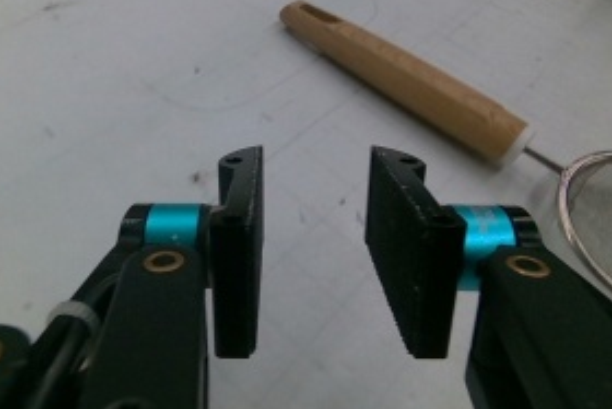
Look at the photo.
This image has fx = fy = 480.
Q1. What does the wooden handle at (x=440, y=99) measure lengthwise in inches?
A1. 5 in

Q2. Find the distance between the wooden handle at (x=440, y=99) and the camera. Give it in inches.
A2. 8 in

